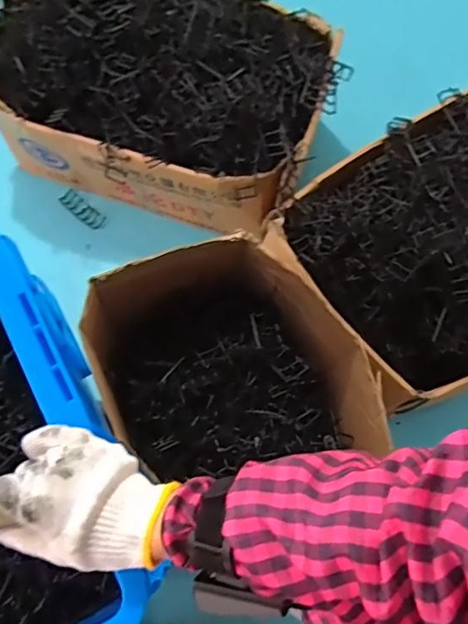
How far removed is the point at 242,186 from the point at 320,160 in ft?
1.52

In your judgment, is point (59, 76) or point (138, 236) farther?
point (138, 236)

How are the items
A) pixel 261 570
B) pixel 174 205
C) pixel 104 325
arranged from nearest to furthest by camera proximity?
pixel 261 570, pixel 104 325, pixel 174 205

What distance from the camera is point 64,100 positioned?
118.8cm

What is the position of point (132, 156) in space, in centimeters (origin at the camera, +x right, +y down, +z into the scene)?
(-21.5, -32.9, 117.8)

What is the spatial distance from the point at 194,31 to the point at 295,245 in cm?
48.6

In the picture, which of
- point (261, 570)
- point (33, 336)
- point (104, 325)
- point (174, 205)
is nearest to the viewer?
point (261, 570)

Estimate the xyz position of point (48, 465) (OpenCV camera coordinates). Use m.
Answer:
(-0.137, 0.114, 0.399)

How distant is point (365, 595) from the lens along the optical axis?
278mm

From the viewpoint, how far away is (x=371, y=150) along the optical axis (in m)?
1.20

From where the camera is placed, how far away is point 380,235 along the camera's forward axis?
1.06 metres

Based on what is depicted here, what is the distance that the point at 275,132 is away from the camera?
1162mm

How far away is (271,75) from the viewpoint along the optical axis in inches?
47.47

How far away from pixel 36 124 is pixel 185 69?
33.7cm

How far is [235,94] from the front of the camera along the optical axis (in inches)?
44.78

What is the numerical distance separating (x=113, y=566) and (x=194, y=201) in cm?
99.4

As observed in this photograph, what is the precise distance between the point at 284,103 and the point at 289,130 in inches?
2.49

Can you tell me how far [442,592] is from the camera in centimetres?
24.8

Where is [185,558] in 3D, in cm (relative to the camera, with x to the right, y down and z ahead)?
(-3.3, 16.9, 36.4)

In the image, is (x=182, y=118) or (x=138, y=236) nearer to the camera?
(x=182, y=118)

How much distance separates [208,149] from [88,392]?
60.9cm

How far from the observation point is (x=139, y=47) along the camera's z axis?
116.1 centimetres

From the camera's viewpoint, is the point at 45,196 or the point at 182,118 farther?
the point at 45,196
